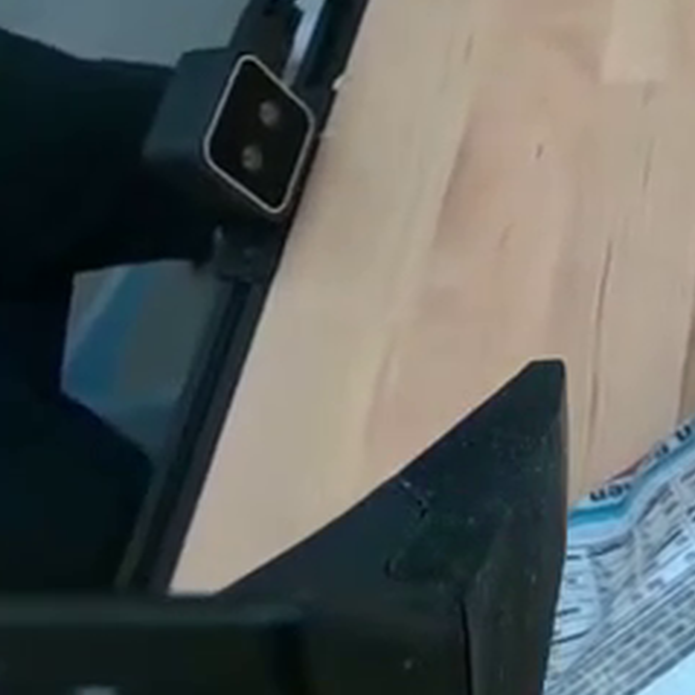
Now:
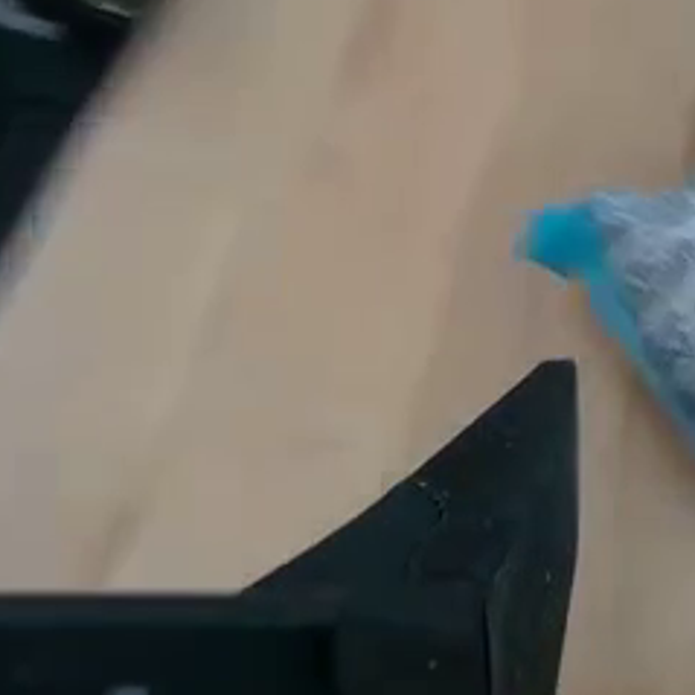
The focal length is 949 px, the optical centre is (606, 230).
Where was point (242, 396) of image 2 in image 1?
hidden
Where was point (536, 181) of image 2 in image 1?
[591, 297]
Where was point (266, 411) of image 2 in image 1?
hidden
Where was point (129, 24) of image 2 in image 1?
[291, 219]
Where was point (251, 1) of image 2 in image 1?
[369, 179]
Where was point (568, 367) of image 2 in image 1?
on the gripper
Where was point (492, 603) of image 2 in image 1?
on the gripper
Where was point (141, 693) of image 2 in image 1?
on the gripper
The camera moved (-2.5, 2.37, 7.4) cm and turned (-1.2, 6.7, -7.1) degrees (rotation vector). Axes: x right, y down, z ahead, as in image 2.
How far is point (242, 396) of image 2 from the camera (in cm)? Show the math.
Same point in image 1: hidden, so can't triangulate
Depth ≈ 20.4 cm
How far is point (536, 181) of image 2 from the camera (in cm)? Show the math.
Same point in image 1: (591, 297)
Lens distortion: small
Corrected for the turn = (591, 297) rotated by (1.2, -6.7, 7.1) degrees = (473, 268)
Disparity in y = 268 − 181 = 87 px
Pixels from centre = 268 − 230 = 38 px
Depth = (focal length × move down − pixels from centre × move ahead) / disparity = (949 × 2.37 − 38 × 7.4) / 87 = (2249.13 − 281.2) / 87 = 1967.93 / 87 = 22.6 cm
